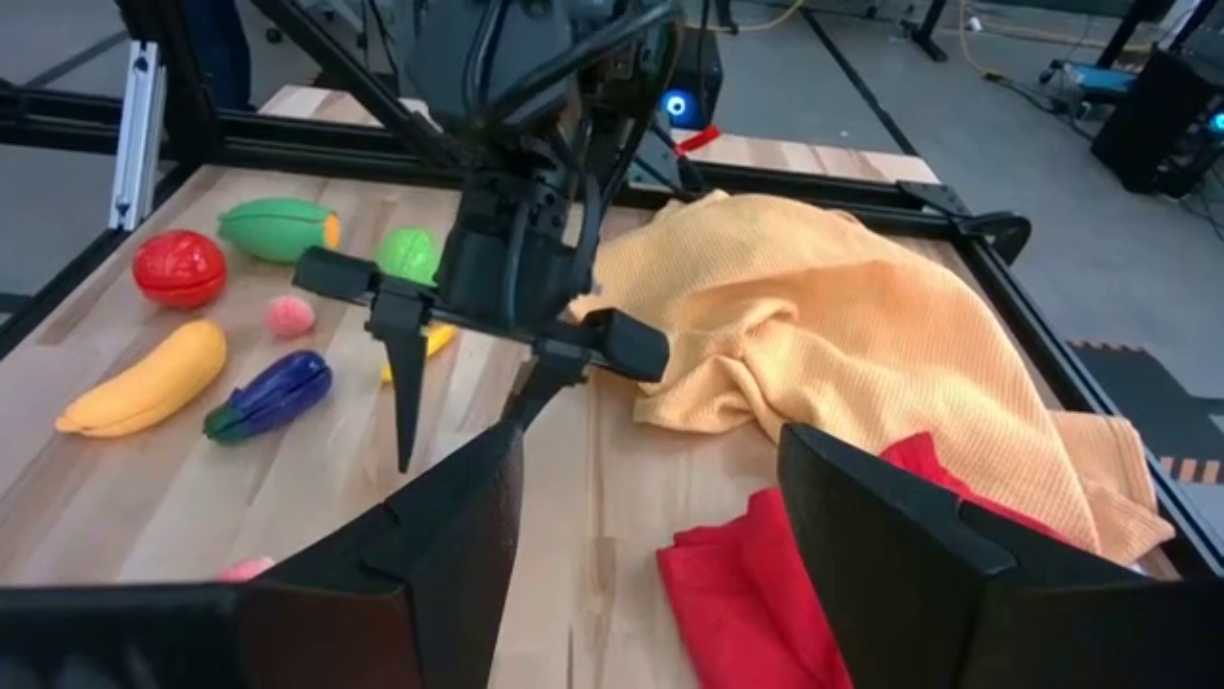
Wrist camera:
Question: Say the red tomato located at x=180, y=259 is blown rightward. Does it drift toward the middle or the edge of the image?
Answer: The middle

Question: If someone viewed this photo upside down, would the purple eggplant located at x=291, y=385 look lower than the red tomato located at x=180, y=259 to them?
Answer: No

